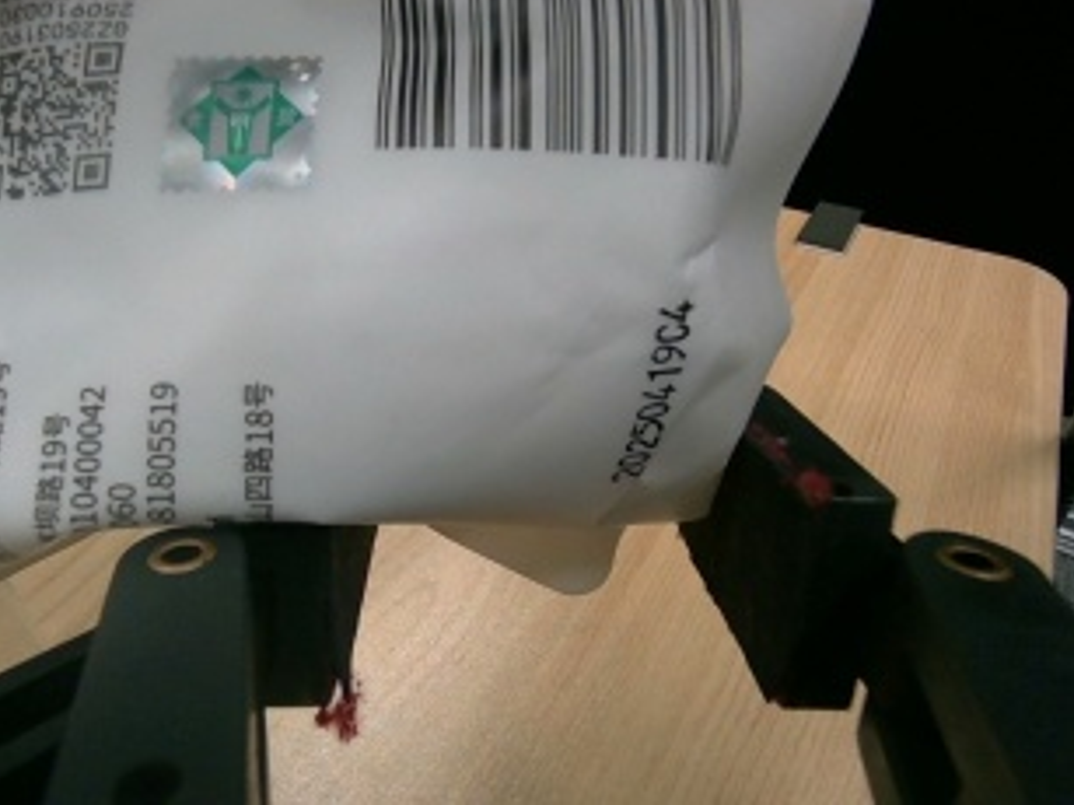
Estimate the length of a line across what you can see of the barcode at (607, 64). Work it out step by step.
Actual size ≈ 2.8 cm
Opposite edges: (383, 64), (739, 64)
Size in pixels = 739 − 383 = 356 px
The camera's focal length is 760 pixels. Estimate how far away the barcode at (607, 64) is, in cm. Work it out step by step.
Distance = focal length × actual size ÷ size in pixels = 760 × 2.8 ÷ 356 = 6.0 cm
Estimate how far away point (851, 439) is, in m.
0.24
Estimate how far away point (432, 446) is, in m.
0.06
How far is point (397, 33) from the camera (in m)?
0.06
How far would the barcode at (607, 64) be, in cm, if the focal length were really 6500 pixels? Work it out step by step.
Distance = focal length × actual size ÷ size in pixels = 6500 × 2.8 ÷ 356 = 51.1 cm
